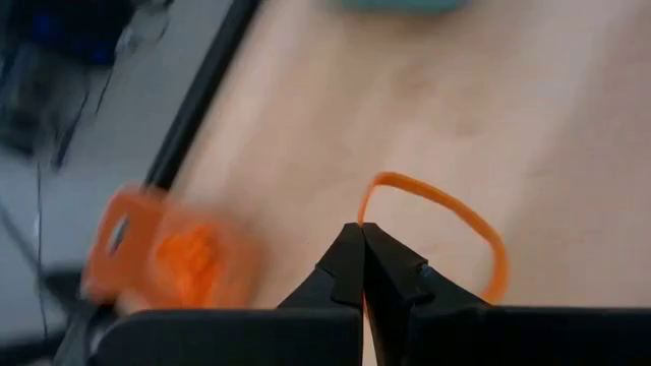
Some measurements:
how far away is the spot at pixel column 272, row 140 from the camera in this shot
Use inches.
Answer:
12.2 inches.
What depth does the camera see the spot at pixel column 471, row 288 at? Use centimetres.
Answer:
21.8 centimetres.
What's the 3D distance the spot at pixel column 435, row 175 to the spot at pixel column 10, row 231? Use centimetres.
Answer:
267.1 centimetres.
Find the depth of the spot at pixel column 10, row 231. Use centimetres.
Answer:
198.1 centimetres.
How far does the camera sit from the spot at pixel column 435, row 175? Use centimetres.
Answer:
24.2 centimetres.
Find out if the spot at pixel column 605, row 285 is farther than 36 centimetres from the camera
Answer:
Nope.
